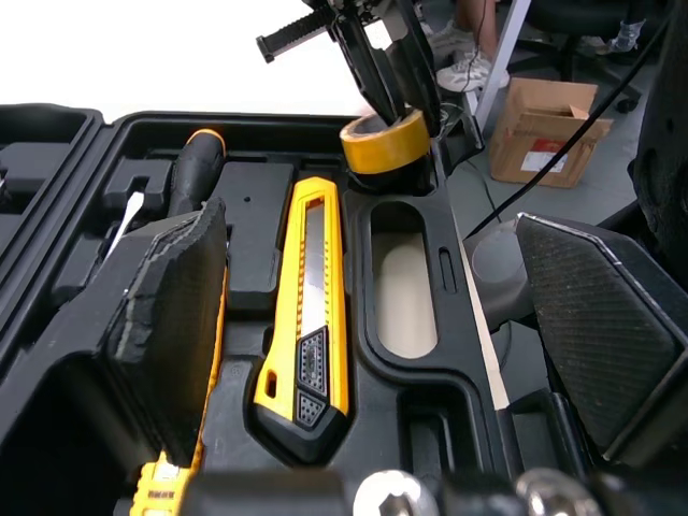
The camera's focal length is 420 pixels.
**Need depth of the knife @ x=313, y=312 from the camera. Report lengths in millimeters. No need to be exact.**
177 millimeters

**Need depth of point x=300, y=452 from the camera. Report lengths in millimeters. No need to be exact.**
144 millimeters

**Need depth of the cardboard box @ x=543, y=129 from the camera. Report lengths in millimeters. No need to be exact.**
1195 millimeters

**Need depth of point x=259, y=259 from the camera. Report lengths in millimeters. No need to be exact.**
192 millimeters

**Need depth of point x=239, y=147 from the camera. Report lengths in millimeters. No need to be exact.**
254 millimeters

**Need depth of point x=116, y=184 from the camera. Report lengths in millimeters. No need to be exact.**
220 millimeters

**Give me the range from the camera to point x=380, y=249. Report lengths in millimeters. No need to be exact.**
221 millimeters

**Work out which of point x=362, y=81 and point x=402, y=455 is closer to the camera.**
Point x=402, y=455

